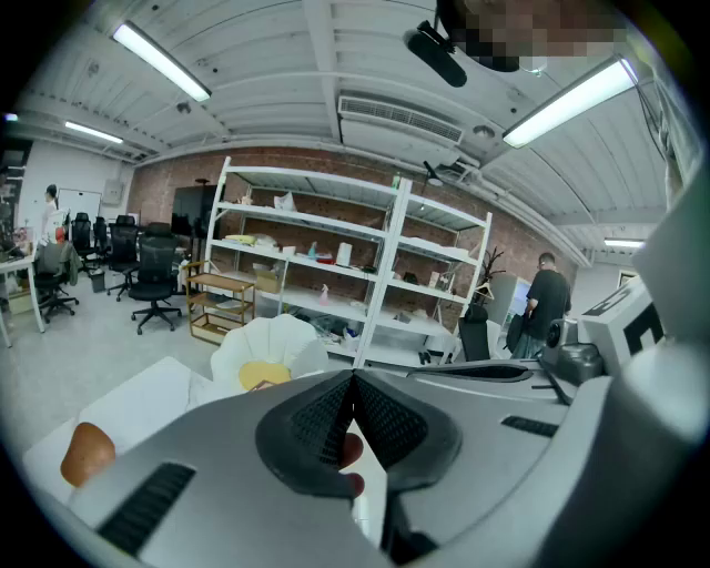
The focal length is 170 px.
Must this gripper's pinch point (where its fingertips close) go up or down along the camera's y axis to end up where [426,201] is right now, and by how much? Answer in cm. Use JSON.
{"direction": "up", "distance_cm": 85.3}

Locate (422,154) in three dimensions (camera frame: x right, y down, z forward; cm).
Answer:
(80.7, -155.7, 162.6)

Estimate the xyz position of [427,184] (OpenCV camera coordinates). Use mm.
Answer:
(1008, -1387, 2005)

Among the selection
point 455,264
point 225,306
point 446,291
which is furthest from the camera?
point 455,264

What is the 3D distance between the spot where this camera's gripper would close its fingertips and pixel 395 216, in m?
1.557

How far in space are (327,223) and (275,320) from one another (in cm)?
97.0

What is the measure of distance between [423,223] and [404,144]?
1010 mm

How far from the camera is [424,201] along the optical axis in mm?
1429

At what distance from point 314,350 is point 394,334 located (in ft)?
4.619

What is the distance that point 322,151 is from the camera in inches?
76.62

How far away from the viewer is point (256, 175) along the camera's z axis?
1549mm

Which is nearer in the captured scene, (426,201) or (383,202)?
(426,201)

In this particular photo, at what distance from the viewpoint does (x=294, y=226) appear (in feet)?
6.955

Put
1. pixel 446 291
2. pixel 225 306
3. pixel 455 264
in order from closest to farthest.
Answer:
pixel 225 306 → pixel 446 291 → pixel 455 264

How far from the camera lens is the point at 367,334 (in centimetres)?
166.1

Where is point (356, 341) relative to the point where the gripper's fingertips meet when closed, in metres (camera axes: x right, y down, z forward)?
(0.018, 0.529, 1.596)

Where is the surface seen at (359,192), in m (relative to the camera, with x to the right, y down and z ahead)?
(0.063, -1.005, 1.680)

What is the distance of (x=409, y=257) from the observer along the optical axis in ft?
7.114

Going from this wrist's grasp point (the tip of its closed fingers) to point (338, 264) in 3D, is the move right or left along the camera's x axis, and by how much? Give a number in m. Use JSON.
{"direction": "left", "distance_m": 0.162}

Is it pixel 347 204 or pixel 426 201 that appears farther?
pixel 347 204

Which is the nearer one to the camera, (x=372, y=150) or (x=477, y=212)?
(x=372, y=150)

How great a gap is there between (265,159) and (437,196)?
8.292 feet

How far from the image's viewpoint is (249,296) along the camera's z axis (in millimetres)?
1945

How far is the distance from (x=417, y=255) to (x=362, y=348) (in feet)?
4.573

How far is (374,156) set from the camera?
1843 millimetres

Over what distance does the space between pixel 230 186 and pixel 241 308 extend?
6.722 ft

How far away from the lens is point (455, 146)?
60.50 inches
